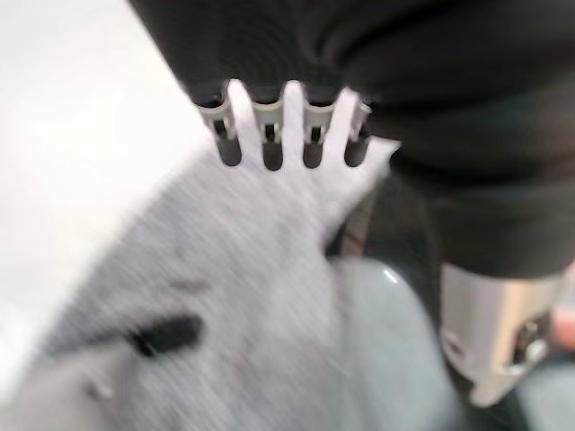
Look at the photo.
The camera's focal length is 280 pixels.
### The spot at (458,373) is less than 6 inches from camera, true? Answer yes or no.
yes

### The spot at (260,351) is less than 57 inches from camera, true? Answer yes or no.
yes

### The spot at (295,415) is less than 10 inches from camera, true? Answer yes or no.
no

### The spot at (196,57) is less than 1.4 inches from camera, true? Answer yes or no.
no

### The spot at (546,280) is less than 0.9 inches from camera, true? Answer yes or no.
no

